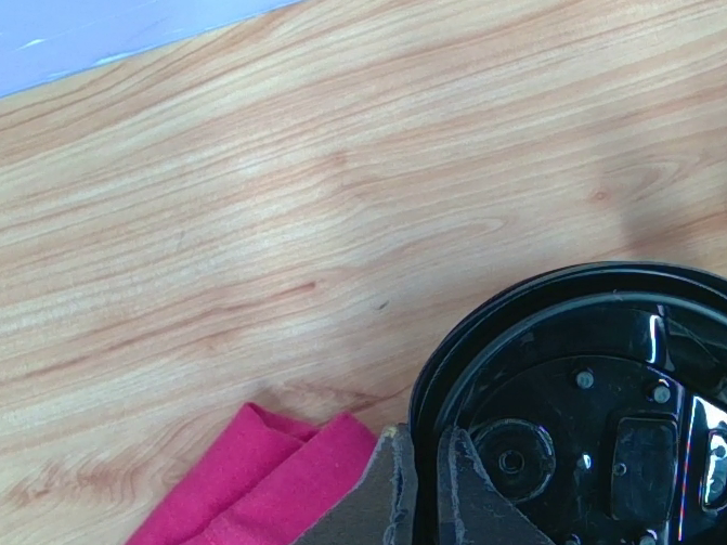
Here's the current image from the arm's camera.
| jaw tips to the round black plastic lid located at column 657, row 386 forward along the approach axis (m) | 0.01 |
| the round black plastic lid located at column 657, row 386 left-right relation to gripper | right |
